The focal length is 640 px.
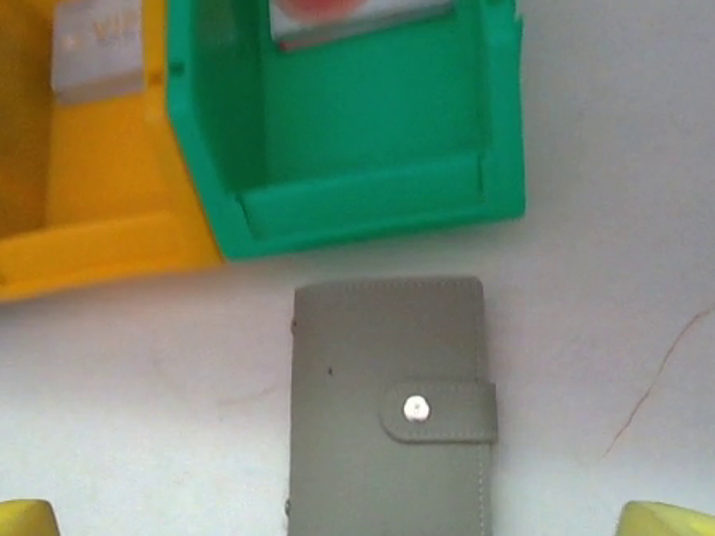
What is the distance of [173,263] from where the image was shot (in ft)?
0.86

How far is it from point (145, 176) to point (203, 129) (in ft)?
0.29

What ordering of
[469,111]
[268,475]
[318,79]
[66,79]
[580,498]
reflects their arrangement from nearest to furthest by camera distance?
[580,498], [268,475], [469,111], [318,79], [66,79]

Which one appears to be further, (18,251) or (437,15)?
(437,15)

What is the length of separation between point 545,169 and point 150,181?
183 mm

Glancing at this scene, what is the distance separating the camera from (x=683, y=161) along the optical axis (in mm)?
260

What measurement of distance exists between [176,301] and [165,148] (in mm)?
84

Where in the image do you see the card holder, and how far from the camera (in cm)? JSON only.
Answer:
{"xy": [392, 420], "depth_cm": 23.3}

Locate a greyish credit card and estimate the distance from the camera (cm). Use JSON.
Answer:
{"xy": [103, 42], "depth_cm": 33.0}

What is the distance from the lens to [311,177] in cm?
29.1

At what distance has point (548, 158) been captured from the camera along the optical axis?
0.895 ft

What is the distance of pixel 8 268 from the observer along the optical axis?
0.27 m

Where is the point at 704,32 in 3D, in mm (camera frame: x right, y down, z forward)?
(144, -97, 274)

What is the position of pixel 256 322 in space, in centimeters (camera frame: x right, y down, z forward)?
(-4.5, 2.5, 27.9)

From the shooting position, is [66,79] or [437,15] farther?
[66,79]

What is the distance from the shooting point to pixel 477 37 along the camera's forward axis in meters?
0.23

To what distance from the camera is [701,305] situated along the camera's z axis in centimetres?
24.2

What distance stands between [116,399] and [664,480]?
0.750 feet

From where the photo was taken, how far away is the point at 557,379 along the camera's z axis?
24.5 centimetres
